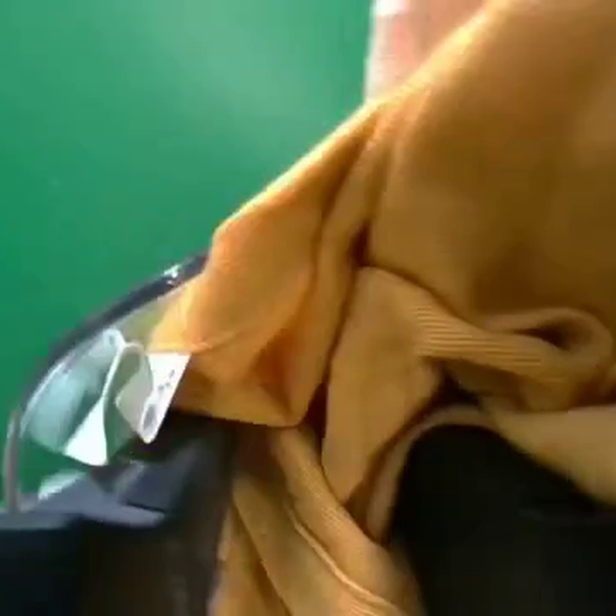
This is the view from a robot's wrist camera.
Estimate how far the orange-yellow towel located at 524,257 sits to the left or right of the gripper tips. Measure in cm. Right by 2.6 centimetres
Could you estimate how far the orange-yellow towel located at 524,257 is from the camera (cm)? About 7.7 centimetres
